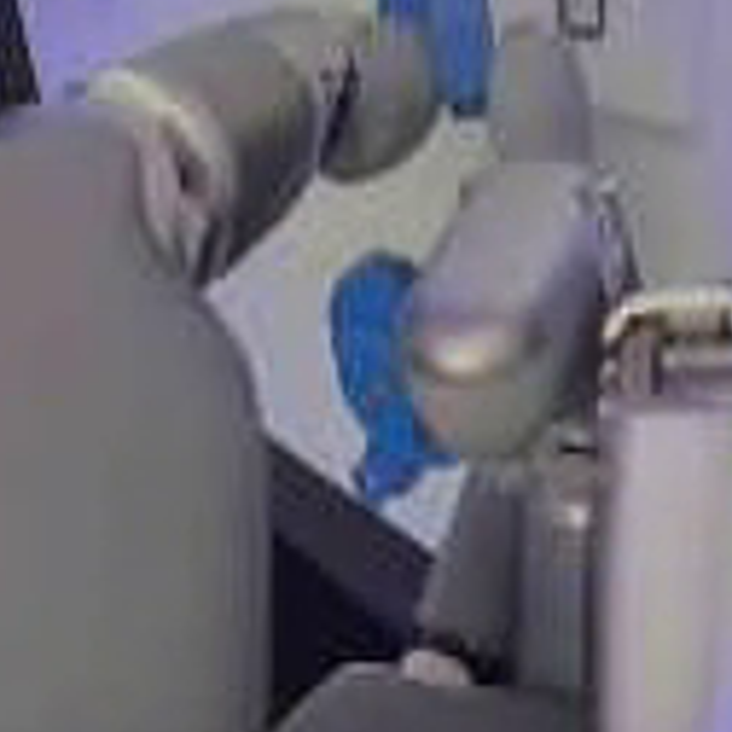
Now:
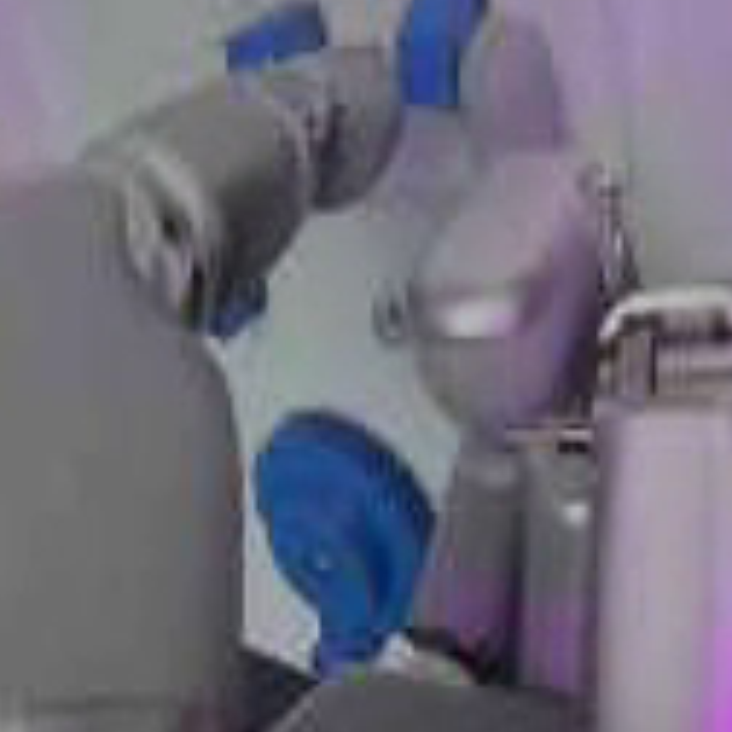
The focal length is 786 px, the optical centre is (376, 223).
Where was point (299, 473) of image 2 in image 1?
[365, 306]
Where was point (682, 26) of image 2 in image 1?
out of view
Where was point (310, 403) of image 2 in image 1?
[394, 253]
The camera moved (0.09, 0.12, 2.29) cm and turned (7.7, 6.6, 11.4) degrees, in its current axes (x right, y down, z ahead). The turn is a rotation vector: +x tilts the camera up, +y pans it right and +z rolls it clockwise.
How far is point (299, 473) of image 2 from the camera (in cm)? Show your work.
Match in image 1: (365, 306)
Lens distortion: too large to triangulate
Depth by eye: about 20.4 cm
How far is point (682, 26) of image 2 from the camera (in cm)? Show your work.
Match in image 1: out of view, so can't triangulate
Depth by eye: about 12.6 cm
